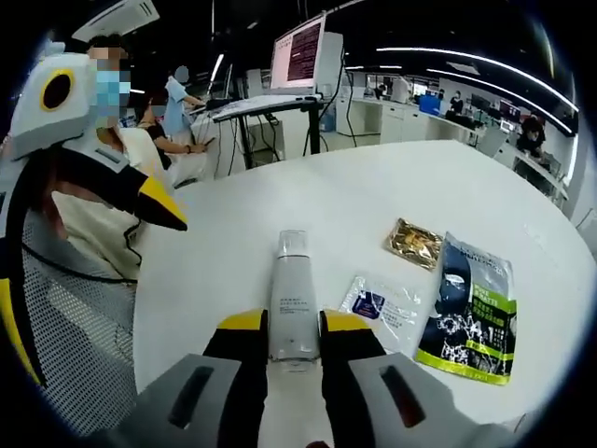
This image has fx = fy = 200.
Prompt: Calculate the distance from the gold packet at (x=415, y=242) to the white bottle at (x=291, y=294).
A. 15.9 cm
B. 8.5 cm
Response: A

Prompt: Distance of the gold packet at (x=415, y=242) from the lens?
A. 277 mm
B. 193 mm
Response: B

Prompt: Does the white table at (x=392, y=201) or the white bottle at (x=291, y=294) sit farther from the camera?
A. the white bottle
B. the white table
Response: B

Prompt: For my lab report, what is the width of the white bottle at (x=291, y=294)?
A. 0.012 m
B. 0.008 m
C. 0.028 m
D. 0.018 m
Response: C

